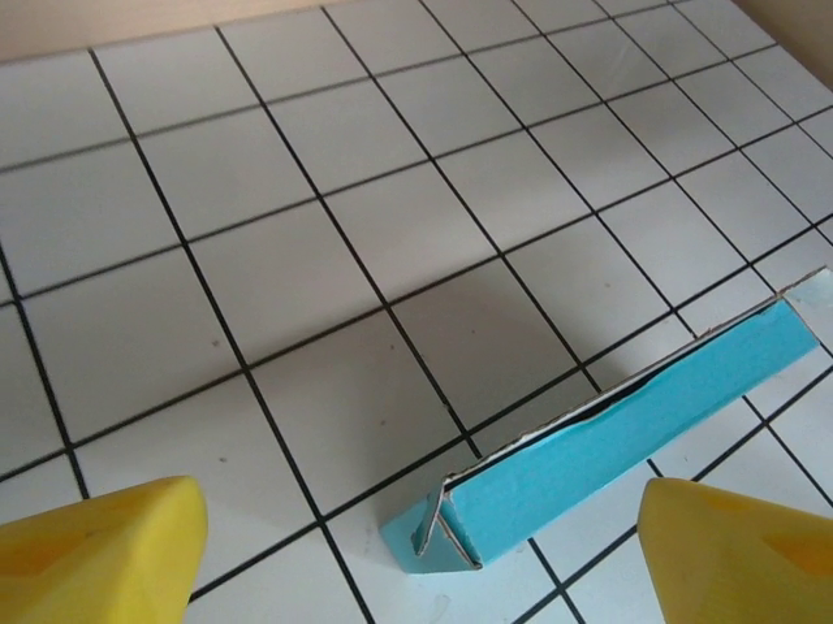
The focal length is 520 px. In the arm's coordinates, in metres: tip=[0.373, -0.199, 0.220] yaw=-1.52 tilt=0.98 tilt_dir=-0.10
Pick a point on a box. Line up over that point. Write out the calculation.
Box: pixel (612, 449)
Spot straight below the gripper: (337, 563)
Offset right in the image ≈ 0.091 m
Offset up in the image ≈ 0.033 m
Image right, in the arm's axes = (cos(yaw), sin(yaw)) = (cos(-1.52), sin(-1.52)) = (0.051, -0.999)
Image up, in the arm's axes = (-sin(yaw), cos(yaw)) = (0.999, 0.051)
Move = offset right * image right + offset up * image up = 0.091 * (0.051, -0.999) + 0.033 * (0.999, 0.051) = (0.038, -0.089) m
New position = tip + move = (0.373, -0.199) + (0.038, -0.089) = (0.411, -0.288) m
Distance to move = sqrt(0.038^2 + (-0.089)^2) = 0.097 m
Lined up before moving (within 0.02 m)? 0.097 >= 0.02, so no
